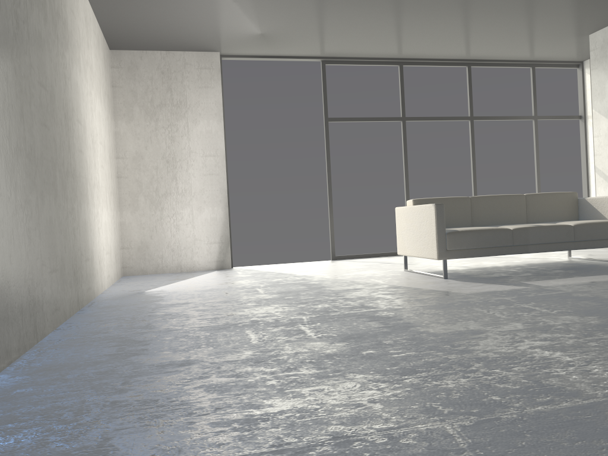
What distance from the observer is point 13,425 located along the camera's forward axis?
142 cm

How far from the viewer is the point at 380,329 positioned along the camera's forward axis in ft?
7.85

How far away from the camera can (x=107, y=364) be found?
201cm

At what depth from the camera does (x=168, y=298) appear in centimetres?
379

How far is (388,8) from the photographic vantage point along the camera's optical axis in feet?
16.6

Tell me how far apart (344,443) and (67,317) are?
95.3 inches

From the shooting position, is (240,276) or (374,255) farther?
(374,255)

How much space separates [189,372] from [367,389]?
2.15 ft

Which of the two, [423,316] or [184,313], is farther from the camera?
[184,313]

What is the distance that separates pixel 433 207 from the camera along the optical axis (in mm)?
4090

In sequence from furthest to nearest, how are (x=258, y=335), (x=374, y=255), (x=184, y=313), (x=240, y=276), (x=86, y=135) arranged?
(x=374, y=255)
(x=240, y=276)
(x=86, y=135)
(x=184, y=313)
(x=258, y=335)

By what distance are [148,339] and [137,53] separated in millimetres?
4371

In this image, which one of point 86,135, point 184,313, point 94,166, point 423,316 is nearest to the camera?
point 423,316

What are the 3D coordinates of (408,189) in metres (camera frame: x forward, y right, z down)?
(6.74, 1.33, -0.50)

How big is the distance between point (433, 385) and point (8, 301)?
65.7 inches

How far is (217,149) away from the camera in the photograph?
19.8 ft

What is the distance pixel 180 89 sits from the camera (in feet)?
19.5

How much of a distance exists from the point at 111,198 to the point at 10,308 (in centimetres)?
328

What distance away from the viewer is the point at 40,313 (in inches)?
100

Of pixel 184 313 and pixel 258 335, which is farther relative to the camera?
pixel 184 313

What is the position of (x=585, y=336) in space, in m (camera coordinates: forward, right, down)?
(2.06, 1.10, 0.43)

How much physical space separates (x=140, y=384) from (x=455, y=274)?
3180 millimetres

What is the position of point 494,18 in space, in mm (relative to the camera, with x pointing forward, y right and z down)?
(5457, 1972, -2169)
